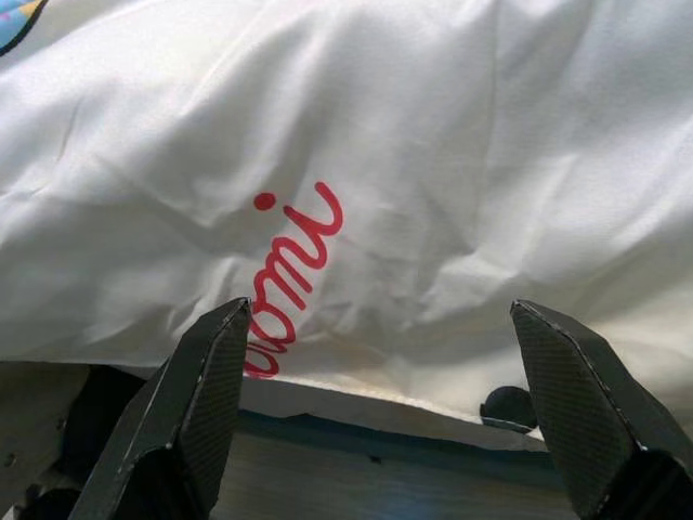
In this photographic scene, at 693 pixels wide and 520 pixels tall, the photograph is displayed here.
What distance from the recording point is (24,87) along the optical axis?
16.1cm

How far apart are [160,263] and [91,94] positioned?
6.2 cm

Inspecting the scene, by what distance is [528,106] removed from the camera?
0.130 m

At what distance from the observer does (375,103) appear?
0.136m

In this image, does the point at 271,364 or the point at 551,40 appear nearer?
the point at 551,40

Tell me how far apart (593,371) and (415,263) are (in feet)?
0.257

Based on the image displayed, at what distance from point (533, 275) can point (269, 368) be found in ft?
0.354

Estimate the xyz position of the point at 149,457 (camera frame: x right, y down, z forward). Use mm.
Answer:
(-28, 29, 65)

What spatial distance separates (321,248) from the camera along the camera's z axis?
156 millimetres

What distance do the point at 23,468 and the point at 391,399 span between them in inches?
9.92

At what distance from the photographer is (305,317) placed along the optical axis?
0.168 meters

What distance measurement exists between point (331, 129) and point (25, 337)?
0.153 m

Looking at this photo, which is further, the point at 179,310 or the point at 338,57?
the point at 179,310

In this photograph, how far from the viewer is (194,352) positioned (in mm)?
82

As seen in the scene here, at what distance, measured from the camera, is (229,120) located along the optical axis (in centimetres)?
14.3

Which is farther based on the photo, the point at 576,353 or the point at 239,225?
the point at 239,225

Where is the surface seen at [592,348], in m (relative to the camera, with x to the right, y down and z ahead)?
(0.046, 0.017, 0.083)

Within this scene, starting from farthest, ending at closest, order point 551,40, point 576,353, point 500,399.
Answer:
point 500,399 → point 551,40 → point 576,353

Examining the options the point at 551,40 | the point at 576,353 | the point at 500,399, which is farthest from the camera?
the point at 500,399

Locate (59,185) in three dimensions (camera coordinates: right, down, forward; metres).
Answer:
(-0.100, -0.025, 0.158)

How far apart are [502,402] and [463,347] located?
0.022 meters

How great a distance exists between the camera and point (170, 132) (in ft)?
0.477

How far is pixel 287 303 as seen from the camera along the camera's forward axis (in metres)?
0.167
